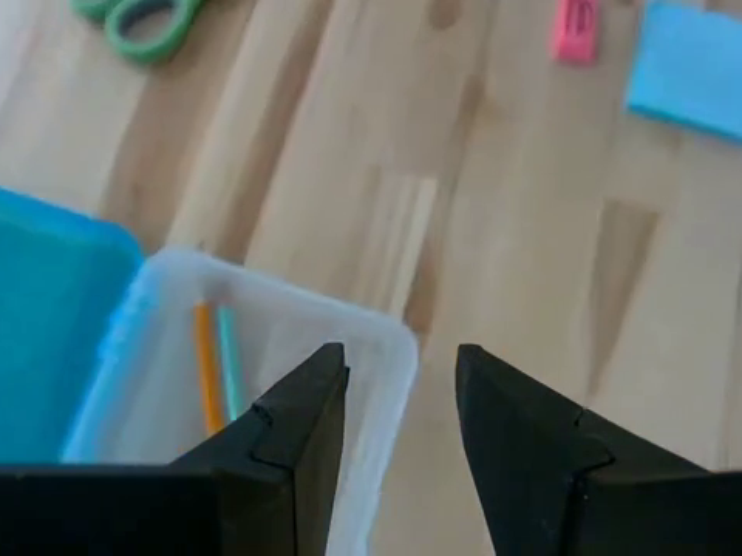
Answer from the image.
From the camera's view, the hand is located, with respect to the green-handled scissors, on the right.
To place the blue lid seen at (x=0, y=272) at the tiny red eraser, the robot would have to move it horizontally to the right in the image.
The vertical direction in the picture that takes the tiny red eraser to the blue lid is down.
